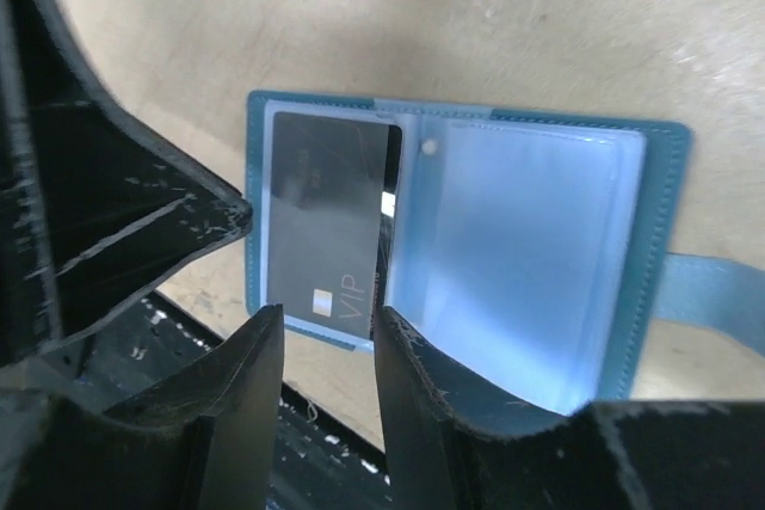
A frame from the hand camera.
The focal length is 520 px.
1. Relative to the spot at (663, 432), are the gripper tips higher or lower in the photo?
Higher
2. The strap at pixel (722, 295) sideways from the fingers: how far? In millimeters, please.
Right: 121 millimetres
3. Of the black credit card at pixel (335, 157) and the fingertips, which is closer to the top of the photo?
The black credit card at pixel (335, 157)
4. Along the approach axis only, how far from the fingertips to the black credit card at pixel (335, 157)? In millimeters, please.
72 millimetres
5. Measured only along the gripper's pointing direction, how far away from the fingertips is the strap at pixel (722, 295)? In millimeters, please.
10 millimetres
